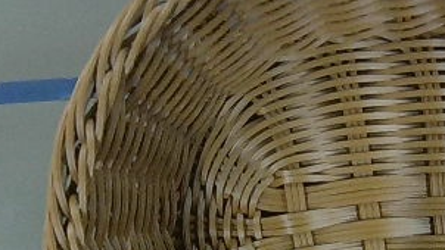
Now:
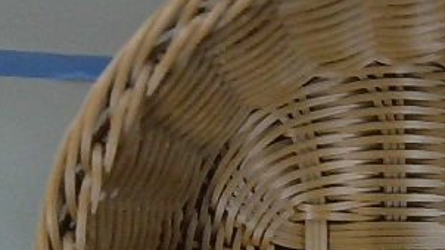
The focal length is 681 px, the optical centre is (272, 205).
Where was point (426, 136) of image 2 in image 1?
[381, 99]
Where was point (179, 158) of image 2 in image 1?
[166, 140]
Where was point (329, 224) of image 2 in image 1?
[305, 186]
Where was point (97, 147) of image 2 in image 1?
[89, 123]
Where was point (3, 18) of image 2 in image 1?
[15, 54]
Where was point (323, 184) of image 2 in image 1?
[296, 151]
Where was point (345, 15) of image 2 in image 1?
[287, 0]
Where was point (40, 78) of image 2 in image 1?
[50, 99]
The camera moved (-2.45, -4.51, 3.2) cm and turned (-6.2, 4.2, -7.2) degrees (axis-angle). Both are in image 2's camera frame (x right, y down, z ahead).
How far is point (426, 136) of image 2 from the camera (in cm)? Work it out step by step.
Match in image 1: (381, 99)
Lens distortion: small
Corrected for the turn = (381, 99) rotated by (6.2, -4.2, 7.2) degrees = (349, 35)
Disparity in y = 35 - 136 = -101 px
Pixels from centre = 35 - 205 = -170 px
Depth = (focal length × move down - pixels from centre × move ahead) / disparity = (681 × (-4.51) - (-170) × 3.2) / (-101) = (-3071.31 - (-544)) / (-101) = -2527.31 / (-101) = 25.0 cm
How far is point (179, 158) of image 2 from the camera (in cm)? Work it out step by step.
Match in image 1: (166, 140)
Lens distortion: small
Corrected for the turn = (166, 140) rotated by (6.2, -4.2, 7.2) degrees = (126, 47)
Disparity in y = 47 - 158 = -111 px
Pixels from centre = 47 - 205 = -158 px
Depth = (focal length × move down - pixels from centre × move ahead) / disparity = (681 × (-4.51) - (-158) × 3.2) / (-111) = (-3071.31 - (-505.6)) / (-111) = -2565.71 / (-111) = 23.1 cm
